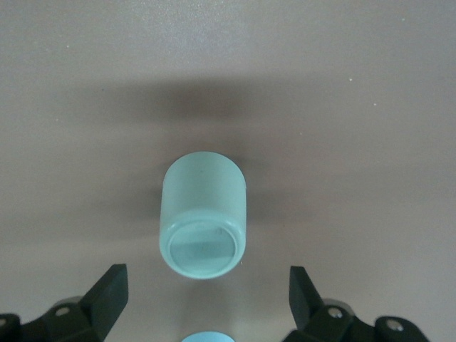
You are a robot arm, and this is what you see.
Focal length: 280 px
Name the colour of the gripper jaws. Black
To point directly at the cup @ <204, 214>, which way does the arm need to shift in the wrist camera view, upward or downward? Looks like up.
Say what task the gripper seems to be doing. Reaching to grasp an object
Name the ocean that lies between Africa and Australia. The Indian Ocean lies between Africa and Australia.
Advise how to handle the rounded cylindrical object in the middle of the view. Center it between the jaws and close them gently around its smooth sides.
Tell me the distance from the camera to the cup @ <204, 214>. Estimated at 0.169 metres.
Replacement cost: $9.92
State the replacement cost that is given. The replacement cost is $9.92.
